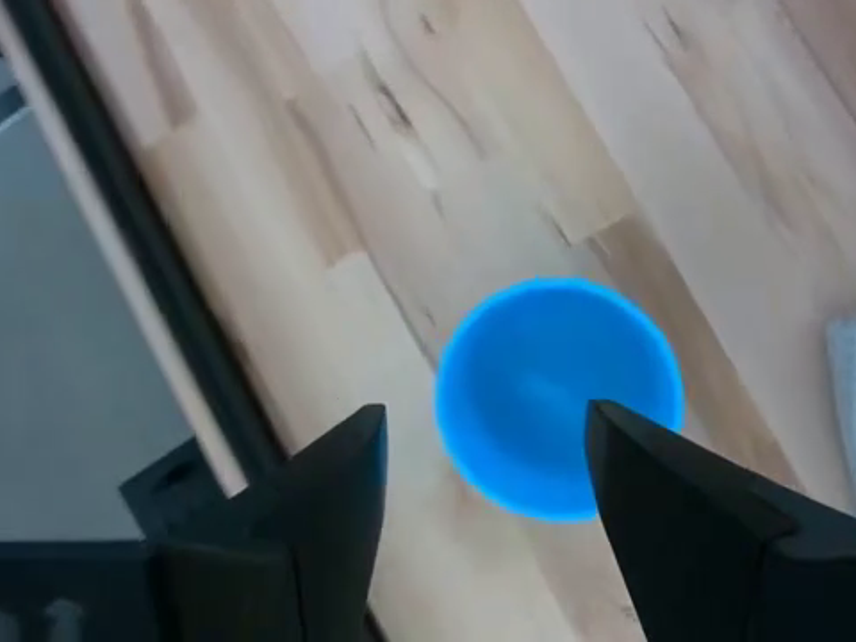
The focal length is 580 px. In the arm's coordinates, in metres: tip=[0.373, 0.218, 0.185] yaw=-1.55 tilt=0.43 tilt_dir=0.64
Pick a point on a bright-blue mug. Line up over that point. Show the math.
Bright-blue mug: at (557, 346)
Spot straight below the gripper: (549, 365)
Offset right in the picture ≈ 0.004 m
Offset up in the picture ≈ 0.010 m
Picture right, in the arm's axes = (cos(yaw), sin(yaw)) = (cos(-1.55), sin(-1.55)) = (0.021, -1.000)
Picture up, in the arm's axes = (-sin(yaw), cos(yaw)) = (1.000, 0.021)
Move = offset right × picture right + offset up × picture up = 0.004 × (0.021, -1.000) + 0.010 × (1.000, 0.021) = (0.010, -0.004) m
Target = tip + move = (0.373, 0.218) + (0.010, -0.004) = (0.383, 0.214) m
Distance to move = √(0.010² + (-0.004)²) = 0.011 m
Lined up already (within 0.02 m)? 0.011 < 0.02, so yes
